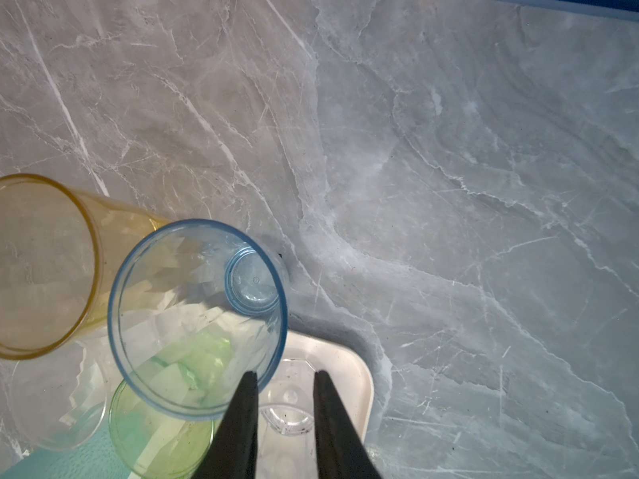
If I'm looking through this camera, how far away is point (446, 91), in mm? Don't use digits. Answer: two hundred sixty-three millimetres
Between point (465, 150) and point (157, 38), how far is it, in mm? Don't use digits. Answer: three hundred twenty-two millimetres
Check whether the distance from the camera to point (465, 150) exceeds 500 millimetres. Answer: no
Depth to point (157, 38), please. (Unit: mm) Don't use digits. Answer: two hundred fifty-five millimetres
From where this photo was taken, how far away is point (529, 61), in mm? Don't use digits. Answer: two hundred sixty-six millimetres
If I'm looking through this camera, how far away is point (410, 242), in mm? Don't use digits. Answer: two hundred sixty-one millimetres
Estimate, in the real 3D scene, the distance from point (457, 346) to point (529, 61). (Unit: mm) Don't use digits. Answer: two hundred fifty-three millimetres
